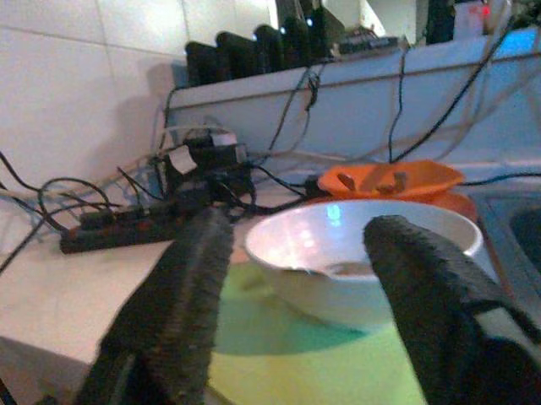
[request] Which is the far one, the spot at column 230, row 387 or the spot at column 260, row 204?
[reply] the spot at column 260, row 204
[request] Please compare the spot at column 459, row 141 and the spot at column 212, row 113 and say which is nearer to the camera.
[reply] the spot at column 459, row 141
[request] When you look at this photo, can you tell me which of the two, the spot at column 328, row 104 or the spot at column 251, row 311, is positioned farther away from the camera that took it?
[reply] the spot at column 328, row 104
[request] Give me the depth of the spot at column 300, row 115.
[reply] 26.4 in
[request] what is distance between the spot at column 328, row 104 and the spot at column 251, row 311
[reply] 18.7 in
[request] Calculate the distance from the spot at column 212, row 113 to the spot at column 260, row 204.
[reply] 11.4 in
